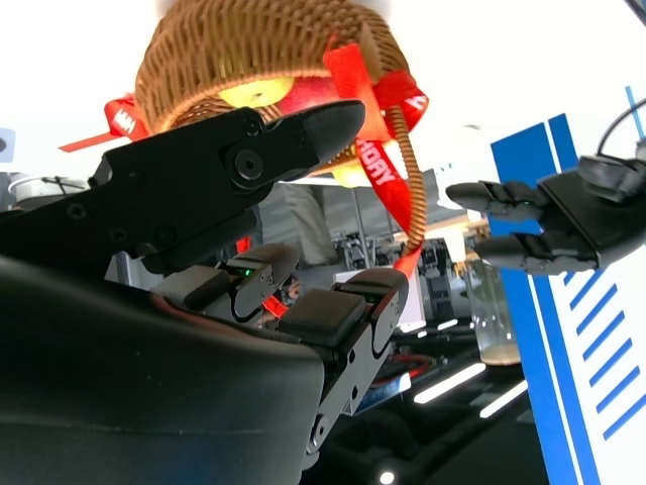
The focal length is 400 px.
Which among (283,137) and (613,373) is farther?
(613,373)

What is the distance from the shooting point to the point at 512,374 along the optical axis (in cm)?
441.0

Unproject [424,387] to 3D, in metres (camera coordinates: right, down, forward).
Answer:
(1.137, 1.637, 4.576)

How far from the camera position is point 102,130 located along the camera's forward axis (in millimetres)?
400

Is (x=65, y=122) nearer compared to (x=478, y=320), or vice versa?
(x=65, y=122)

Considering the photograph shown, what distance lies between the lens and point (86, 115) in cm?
36.6

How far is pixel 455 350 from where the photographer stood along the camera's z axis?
15.583 ft

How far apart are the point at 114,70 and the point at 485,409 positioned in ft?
14.585

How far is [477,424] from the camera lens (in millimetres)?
3842

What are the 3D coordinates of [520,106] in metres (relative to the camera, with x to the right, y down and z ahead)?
(0.284, -0.202, 0.576)

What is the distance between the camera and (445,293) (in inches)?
182.35

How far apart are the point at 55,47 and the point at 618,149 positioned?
1.093 metres

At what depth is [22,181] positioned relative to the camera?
465 mm

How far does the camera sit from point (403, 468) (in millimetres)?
3564

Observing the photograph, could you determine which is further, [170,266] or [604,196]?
[604,196]

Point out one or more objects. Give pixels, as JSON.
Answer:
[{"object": "basket", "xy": [218, 57]}]

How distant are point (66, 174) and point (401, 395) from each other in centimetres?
460.3
